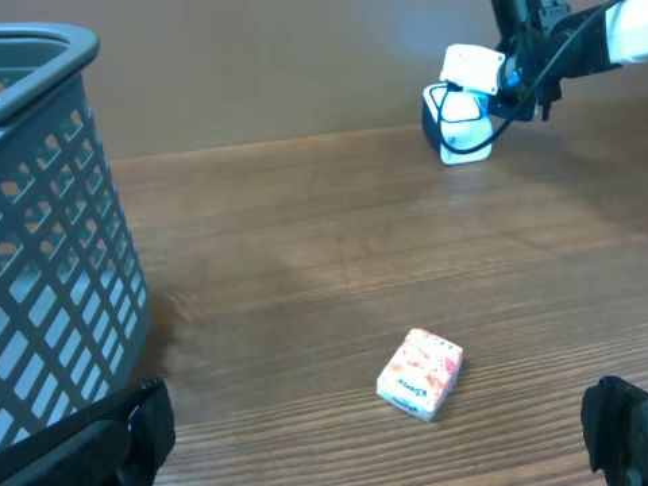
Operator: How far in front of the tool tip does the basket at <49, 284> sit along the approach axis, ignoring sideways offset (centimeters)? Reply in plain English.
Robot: Roughly 16.6 cm ahead of the tips.
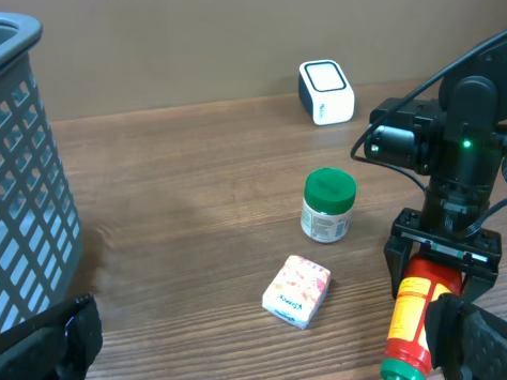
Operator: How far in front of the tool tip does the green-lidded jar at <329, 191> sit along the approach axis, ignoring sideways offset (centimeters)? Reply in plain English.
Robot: Roughly 32.2 cm ahead of the tips.
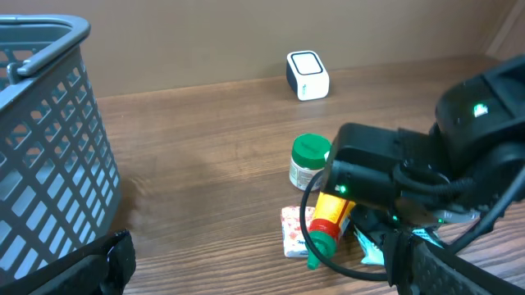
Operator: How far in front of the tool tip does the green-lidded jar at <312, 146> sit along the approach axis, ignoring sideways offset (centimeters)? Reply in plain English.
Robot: Roughly 33.4 cm ahead of the tips.
